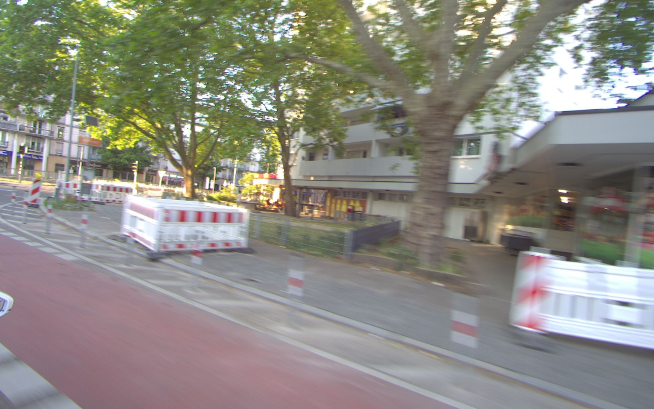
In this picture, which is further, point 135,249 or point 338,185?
point 338,185

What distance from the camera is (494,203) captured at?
19.3m

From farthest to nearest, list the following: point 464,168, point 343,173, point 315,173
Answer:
point 315,173 → point 343,173 → point 464,168

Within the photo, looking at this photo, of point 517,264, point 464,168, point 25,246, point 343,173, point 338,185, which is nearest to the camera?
point 25,246

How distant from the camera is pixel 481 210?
63.4 ft

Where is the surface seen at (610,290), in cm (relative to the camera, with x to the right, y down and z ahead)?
(379, 99, 451)

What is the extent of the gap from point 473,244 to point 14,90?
32.1m

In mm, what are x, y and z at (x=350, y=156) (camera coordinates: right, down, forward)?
(2058, -5111, 31457)

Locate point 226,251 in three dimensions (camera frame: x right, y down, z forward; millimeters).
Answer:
(-2751, 987, 9079)

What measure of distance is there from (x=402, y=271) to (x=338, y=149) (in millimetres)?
24693

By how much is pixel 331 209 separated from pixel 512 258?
1989 centimetres

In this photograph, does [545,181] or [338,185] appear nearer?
[545,181]

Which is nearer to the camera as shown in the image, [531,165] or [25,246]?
[25,246]

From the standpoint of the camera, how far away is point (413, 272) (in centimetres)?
766

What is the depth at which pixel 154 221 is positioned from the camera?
24.0 feet

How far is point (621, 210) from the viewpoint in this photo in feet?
24.3

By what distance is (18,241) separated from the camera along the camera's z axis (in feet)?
23.3

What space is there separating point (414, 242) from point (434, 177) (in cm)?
155

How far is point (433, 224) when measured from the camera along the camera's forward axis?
25.5ft

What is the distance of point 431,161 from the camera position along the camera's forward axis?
24.8ft

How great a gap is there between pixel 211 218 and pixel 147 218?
1.38 meters

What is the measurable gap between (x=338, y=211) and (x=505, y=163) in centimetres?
1626

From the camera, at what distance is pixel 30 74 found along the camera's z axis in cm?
2118
